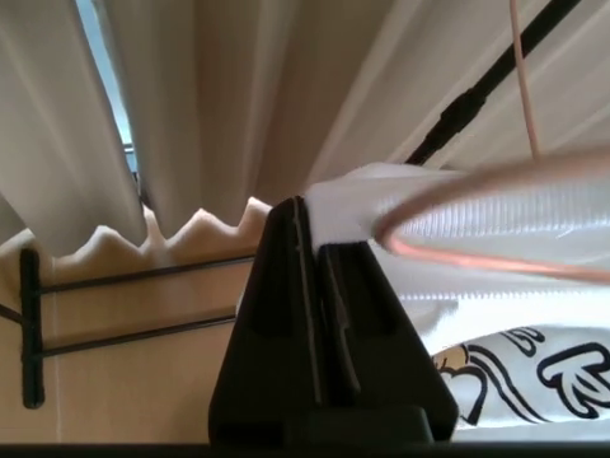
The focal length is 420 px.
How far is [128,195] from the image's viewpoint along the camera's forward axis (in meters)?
0.946

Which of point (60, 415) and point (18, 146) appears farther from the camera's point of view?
point (60, 415)

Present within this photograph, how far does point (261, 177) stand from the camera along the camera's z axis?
1015mm

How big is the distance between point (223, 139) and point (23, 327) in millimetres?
716

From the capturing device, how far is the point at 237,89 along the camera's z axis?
0.693m

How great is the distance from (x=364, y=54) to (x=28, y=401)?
1.068 m

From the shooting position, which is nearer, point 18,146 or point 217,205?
point 18,146

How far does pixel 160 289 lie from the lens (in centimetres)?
113.4

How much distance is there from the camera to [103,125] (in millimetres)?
712

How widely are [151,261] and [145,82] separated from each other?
2.055 ft

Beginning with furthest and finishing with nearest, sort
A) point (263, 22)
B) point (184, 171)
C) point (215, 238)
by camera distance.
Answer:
point (215, 238) → point (184, 171) → point (263, 22)

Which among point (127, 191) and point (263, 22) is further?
point (127, 191)

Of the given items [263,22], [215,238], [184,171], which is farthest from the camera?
[215,238]

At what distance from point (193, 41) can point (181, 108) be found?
0.153 meters

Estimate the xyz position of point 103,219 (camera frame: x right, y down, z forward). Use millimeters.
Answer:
(-520, -24, 1022)

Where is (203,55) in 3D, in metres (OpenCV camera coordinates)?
(-0.156, -0.267, 0.620)

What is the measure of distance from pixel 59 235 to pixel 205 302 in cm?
42.0

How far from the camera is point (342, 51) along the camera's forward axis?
658mm

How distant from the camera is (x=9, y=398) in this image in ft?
3.071

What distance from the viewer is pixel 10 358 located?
0.967m

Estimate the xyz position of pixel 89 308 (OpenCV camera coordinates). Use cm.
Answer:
(-58.3, 21.6, 106.5)

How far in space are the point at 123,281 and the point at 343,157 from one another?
68.6 centimetres

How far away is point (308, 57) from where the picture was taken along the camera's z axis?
2.153 feet
